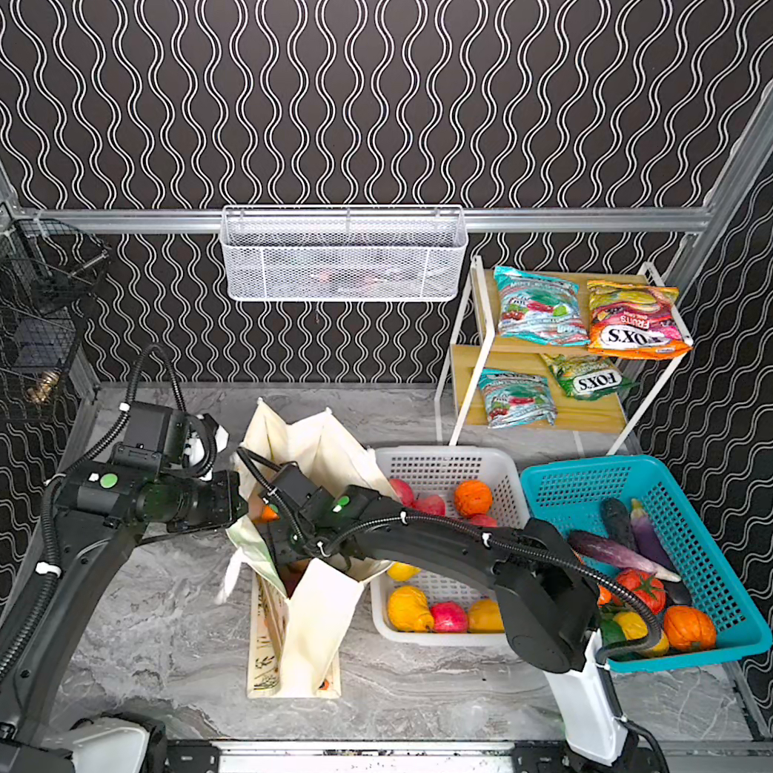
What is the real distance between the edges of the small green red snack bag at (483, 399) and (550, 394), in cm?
11.3
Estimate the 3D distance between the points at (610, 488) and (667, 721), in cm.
38.4
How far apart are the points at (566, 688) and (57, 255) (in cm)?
105.1
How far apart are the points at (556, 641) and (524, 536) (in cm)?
9.9
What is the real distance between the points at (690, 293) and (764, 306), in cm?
20.5
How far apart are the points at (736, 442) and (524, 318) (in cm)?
42.4
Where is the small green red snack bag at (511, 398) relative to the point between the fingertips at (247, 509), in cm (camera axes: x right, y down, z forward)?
42.1, -16.7, 17.5
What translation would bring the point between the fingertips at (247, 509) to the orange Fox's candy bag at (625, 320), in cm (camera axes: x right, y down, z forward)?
54.5, -27.0, 4.8
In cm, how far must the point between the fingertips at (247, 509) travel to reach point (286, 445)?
12.7
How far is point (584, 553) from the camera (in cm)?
95.0
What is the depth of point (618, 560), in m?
0.920
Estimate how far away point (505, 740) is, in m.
0.795
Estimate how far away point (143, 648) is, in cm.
87.1
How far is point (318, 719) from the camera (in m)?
0.812
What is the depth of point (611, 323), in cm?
80.7
